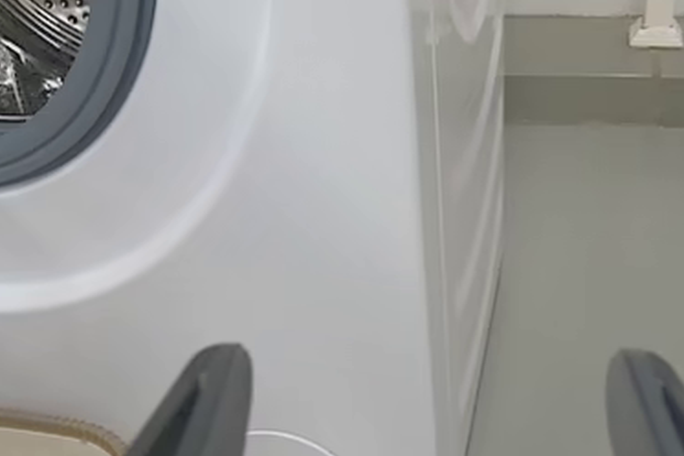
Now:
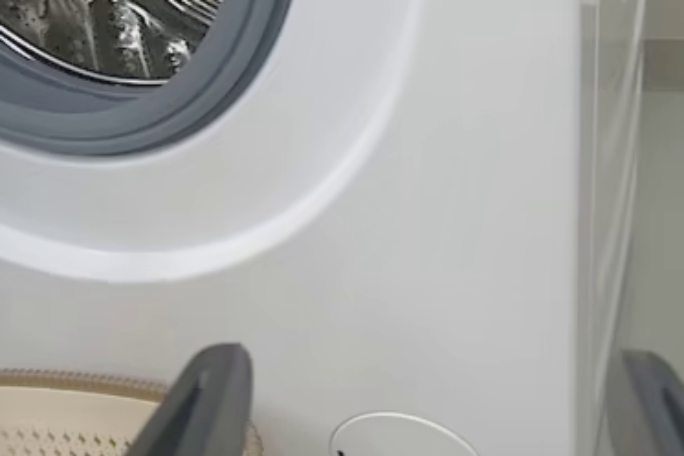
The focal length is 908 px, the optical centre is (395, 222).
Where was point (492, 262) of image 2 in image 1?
[345, 283]
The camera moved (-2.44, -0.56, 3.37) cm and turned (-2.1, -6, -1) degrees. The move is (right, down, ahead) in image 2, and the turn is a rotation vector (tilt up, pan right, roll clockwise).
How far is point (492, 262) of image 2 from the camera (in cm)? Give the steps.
In image 1: (345, 283)
Lens distortion: small
Corrected for the turn = (345, 283) rotated by (2.1, 6, 1) degrees = (439, 250)
Parallax in x = 439 - 492 = -53 px
Pixels from centre = 439 - 395 = 44 px
Depth = (focal length · move right - pixels from centre · move ahead) / parallax = (908 · (-2.44) - 44 · 3.37) / (-53) = (-2215.52 - 148.28) / (-53) = -2363.8 / (-53) = 44.6 cm
